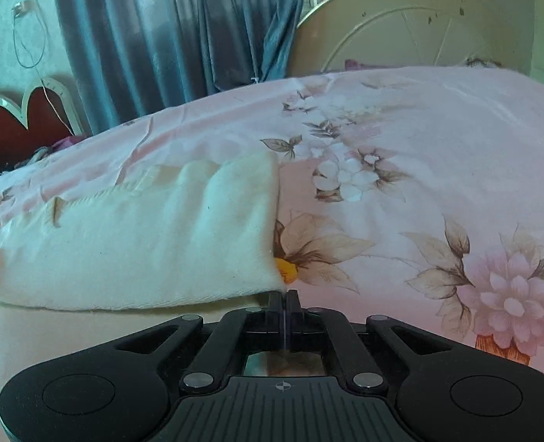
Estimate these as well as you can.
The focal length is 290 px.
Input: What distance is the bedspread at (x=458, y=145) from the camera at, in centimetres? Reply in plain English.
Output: In camera coordinates, the bedspread at (x=458, y=145) has a depth of 26.4 centimetres.
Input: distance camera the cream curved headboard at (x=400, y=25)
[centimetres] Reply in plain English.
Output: The estimated depth of the cream curved headboard at (x=400, y=25) from the camera is 127.3 centimetres.
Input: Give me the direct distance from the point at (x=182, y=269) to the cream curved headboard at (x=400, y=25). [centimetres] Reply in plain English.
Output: The 3D distance between the point at (x=182, y=269) and the cream curved headboard at (x=400, y=25) comes to 178.3 centimetres.
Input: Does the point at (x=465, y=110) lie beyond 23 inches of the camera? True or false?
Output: false
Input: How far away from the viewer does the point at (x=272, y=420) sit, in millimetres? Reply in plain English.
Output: Looking through the camera, the point at (x=272, y=420) is about 45 millimetres away.
